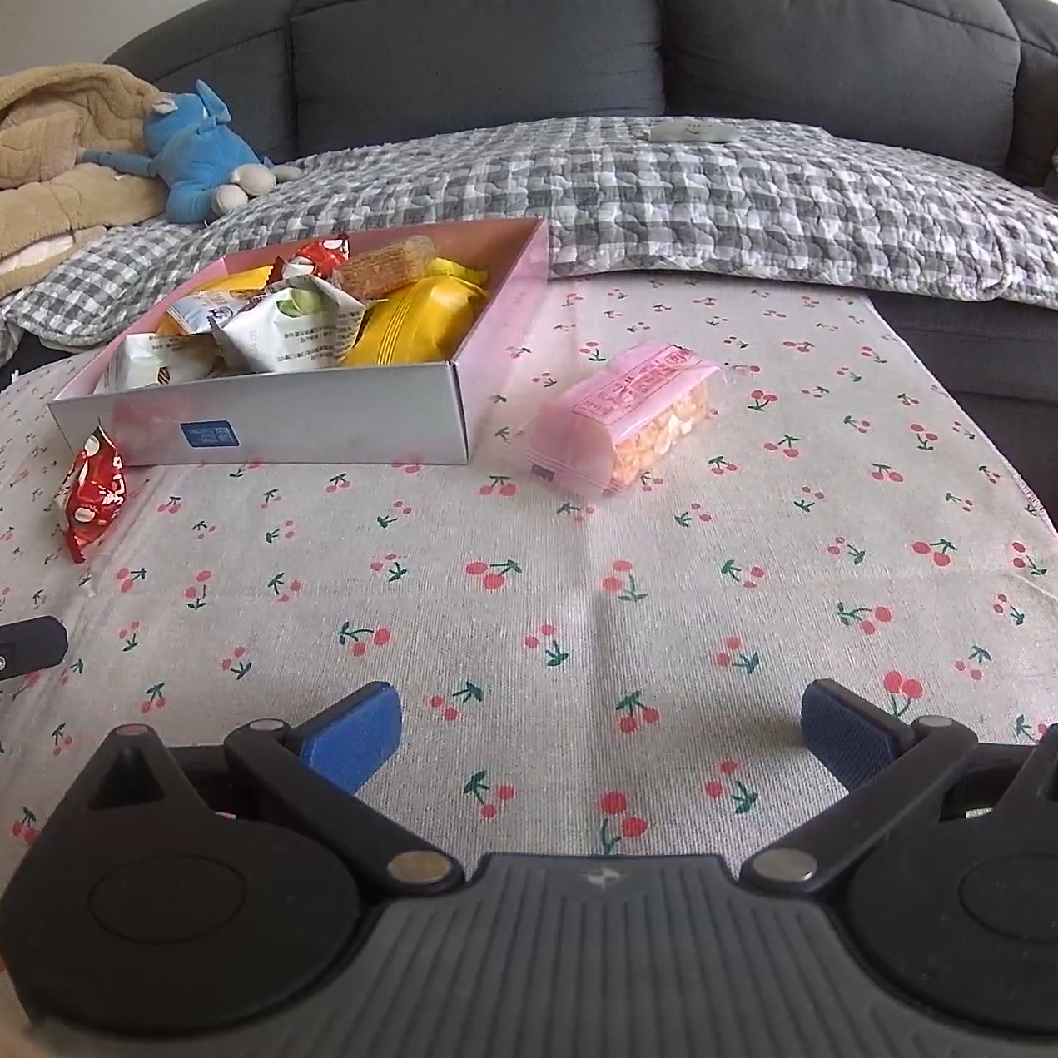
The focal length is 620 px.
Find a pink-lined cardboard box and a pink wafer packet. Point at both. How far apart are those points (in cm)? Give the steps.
Pink-lined cardboard box: pixel (423, 413), depth ≈ 22.1 cm
Pink wafer packet: pixel (613, 424), depth ≈ 20.7 cm
Difference across the image ≈ 7.1 cm
Depth difference = 22.1 − 20.7 = 1.4 cm
Distance = √(difference across the image² + depth difference²) = √(7.1² + 1.4²) = 7.2 cm
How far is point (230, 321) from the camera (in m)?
0.200
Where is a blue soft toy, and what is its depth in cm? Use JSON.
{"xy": [201, 157], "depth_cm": 55.5}
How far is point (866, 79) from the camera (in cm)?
63.6
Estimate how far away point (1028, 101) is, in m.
0.616
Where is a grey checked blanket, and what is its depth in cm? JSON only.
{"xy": [783, 203], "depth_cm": 36.4}
